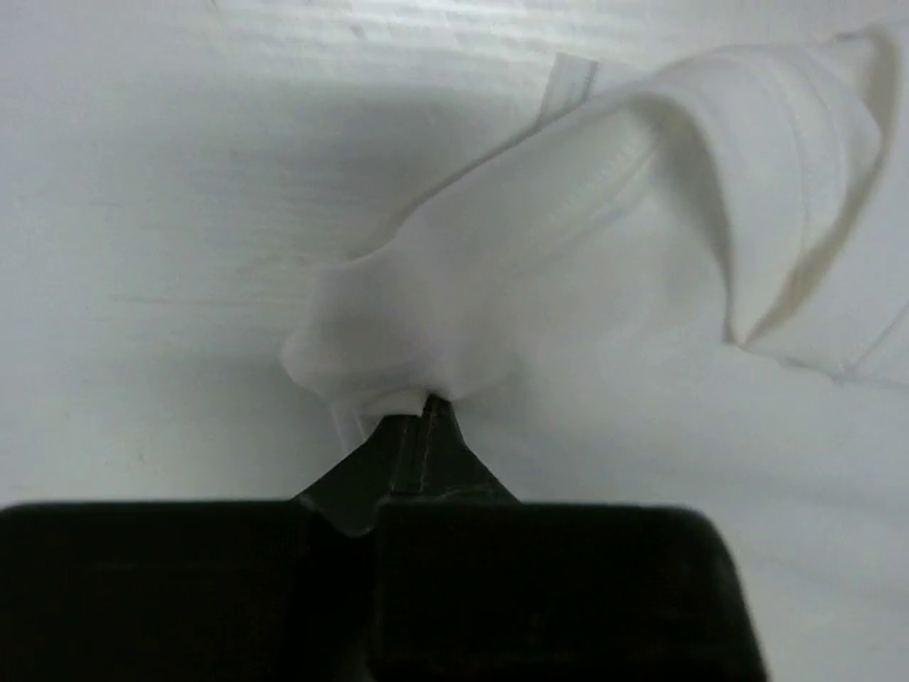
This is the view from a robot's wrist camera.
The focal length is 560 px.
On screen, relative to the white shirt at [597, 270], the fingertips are lower.
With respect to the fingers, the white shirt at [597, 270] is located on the right.
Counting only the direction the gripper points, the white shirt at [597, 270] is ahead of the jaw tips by 0.017 m.
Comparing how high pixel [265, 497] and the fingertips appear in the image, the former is lower.
